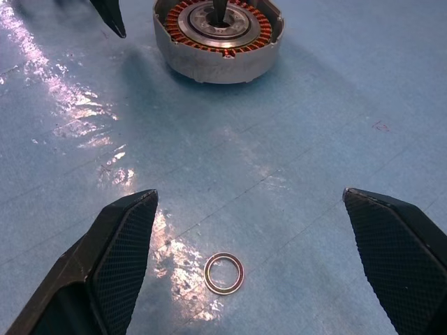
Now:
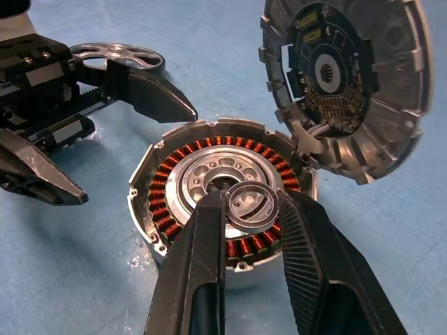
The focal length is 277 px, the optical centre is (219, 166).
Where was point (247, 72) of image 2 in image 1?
out of view
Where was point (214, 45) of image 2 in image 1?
out of view
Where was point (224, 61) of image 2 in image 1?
out of view
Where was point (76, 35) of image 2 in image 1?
out of view
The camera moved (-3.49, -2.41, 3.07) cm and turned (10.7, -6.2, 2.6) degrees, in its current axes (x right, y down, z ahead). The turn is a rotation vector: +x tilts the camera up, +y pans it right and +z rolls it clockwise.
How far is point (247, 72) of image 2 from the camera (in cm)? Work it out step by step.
Same point in image 1: out of view, so can't triangulate
Depth: about 26.9 cm
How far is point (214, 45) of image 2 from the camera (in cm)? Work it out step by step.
Same point in image 1: out of view, so can't triangulate
Depth: about 30.8 cm
